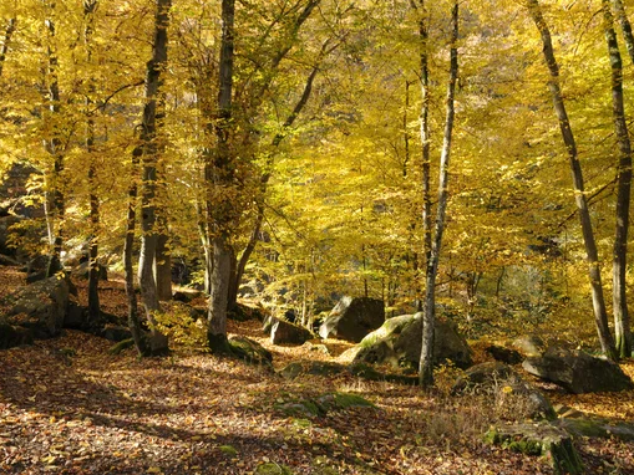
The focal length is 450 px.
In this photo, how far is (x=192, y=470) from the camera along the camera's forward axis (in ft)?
14.1

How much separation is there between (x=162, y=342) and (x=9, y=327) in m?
2.84

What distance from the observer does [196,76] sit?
963 centimetres

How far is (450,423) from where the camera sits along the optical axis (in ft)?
20.2

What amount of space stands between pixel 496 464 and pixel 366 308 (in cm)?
1139

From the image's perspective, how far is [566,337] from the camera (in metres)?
15.6

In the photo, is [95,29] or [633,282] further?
[633,282]

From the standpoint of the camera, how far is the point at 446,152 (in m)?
9.44

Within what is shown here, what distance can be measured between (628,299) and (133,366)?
49.2ft

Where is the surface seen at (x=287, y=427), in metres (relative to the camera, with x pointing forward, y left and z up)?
(5.53, 0.37, -2.33)

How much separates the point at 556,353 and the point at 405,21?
8.41 m

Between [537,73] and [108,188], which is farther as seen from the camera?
[537,73]

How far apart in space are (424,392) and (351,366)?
2030 mm

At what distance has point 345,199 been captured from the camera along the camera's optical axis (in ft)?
44.5

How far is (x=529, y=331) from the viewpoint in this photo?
16.7 m

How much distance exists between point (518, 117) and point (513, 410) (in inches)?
379

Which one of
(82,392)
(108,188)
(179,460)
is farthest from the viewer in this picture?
(108,188)

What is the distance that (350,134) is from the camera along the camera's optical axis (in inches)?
557

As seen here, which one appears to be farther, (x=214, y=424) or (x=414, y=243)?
(x=414, y=243)

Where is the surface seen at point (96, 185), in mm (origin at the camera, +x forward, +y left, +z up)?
(8826, 4347, 1020)

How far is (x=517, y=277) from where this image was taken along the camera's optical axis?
73.2 feet

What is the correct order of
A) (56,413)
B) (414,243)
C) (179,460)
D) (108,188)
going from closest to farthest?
(179,460) < (56,413) < (108,188) < (414,243)

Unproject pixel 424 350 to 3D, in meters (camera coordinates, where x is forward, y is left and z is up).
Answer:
(9.34, -2.20, -2.32)
